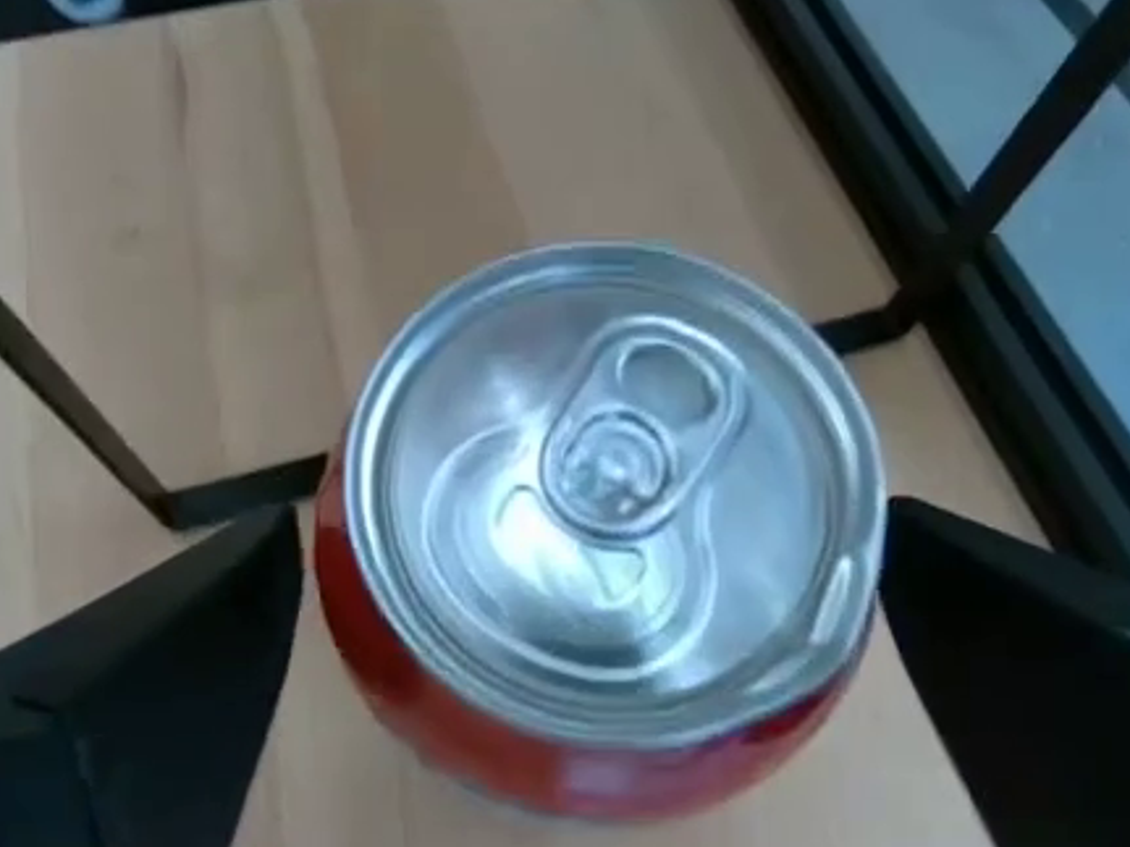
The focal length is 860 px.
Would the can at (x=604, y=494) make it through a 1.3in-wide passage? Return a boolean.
false

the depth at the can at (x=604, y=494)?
0.082m

